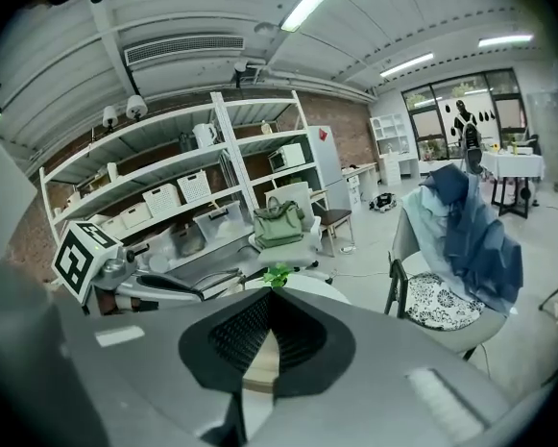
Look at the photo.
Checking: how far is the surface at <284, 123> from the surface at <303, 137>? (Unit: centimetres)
Roughly 78.3 centimetres in a straight line.
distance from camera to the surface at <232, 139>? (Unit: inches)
The depth is 47.4 inches.
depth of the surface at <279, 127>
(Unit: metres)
I'd estimate 2.051 metres.
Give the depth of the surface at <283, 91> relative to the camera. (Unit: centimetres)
203.5 centimetres, roughly.
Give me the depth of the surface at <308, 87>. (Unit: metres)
That's 2.059 metres.
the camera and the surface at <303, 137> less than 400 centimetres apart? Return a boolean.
True
